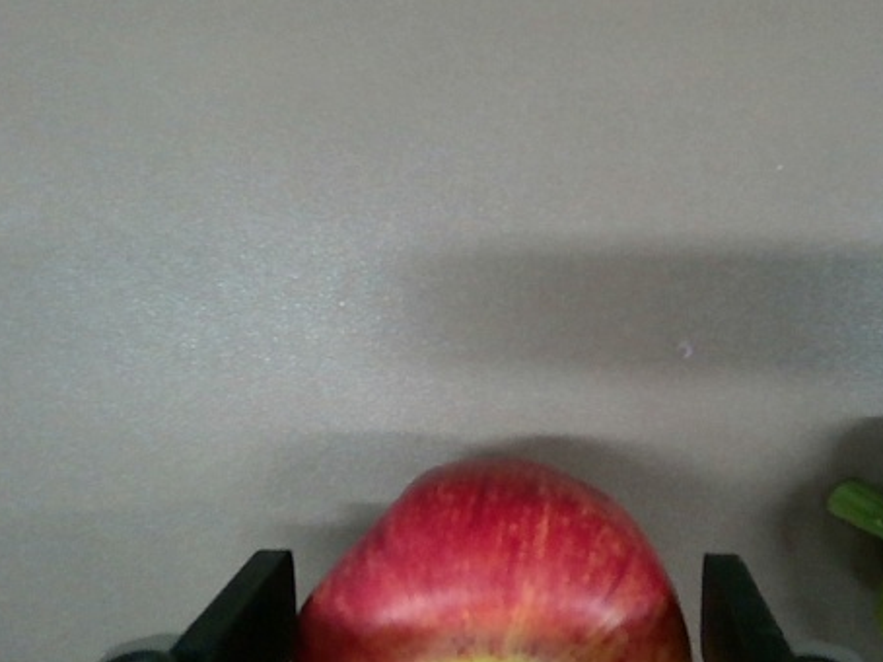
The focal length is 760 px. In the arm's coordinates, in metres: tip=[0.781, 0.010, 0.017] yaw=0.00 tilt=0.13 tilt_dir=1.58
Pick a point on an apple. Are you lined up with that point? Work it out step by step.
Apple: at (493, 622)
Spot straight below the gripper: (497, 601)
Error right in the picture ~ 0.002 m
Error up in the picture ~ 0.012 m (measured parallel to the ground, though from here the point appears below the landing spot)
Picture right, in the arm's axes = (cos(yaw), sin(yaw)) = (cos(0.00), sin(0.00)) = (1.000, 0.000)
Picture up, in the arm's axes = (-sin(yaw), cos(yaw)) = (0.000, 1.000)
Move = error right * picture right + error up * picture up = 0.002 * (1.000, 0.000) + 0.012 * (0.000, 1.000) = (0.002, 0.012) m
Goal = tip + move = (0.781, 0.010) + (0.002, 0.012) = (0.783, 0.022) m
Length of the move = sqrt(0.002**2 + 0.012**2) = 0.012 m
Lined up (within 0.02 m)? 0.012 < 0.02, so yes
